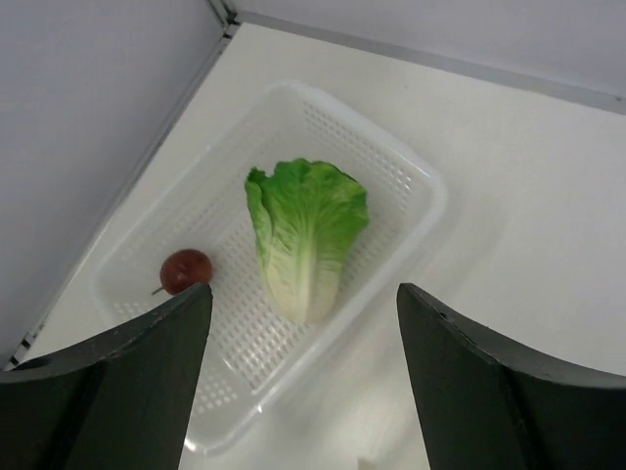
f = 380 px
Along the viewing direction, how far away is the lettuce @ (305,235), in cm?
approximately 38.4 cm
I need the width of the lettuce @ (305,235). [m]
approximately 0.118 m
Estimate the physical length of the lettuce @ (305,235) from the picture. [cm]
approximately 16.5 cm
